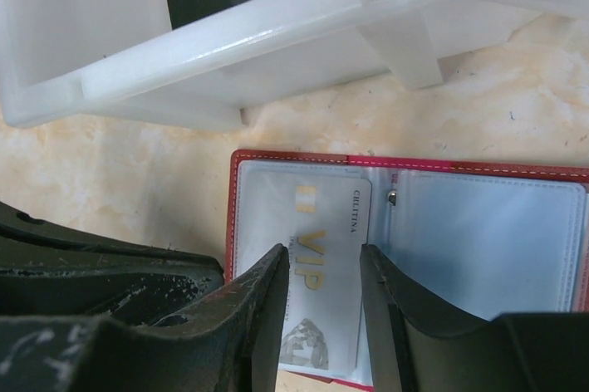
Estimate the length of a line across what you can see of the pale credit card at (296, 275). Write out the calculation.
True span ~ 8.7 cm
Edge pixels: (289, 369), (305, 174)
Span in the image = sqrt((305 - 289)**2 + (369 - 174)**2) = 196 px
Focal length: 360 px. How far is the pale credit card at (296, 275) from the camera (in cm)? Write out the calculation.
Distance from the camera = focal length * true span / span in the image = 360 * 8.7 / 196 = 16.0 cm
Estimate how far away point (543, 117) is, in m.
0.130
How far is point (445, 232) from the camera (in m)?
0.135
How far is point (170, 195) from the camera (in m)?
0.193
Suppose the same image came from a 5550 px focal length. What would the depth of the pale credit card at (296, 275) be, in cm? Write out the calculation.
Distance from the camera = focal length * true span / span in the image = 5550 * 8.7 / 196 = 246.4 cm
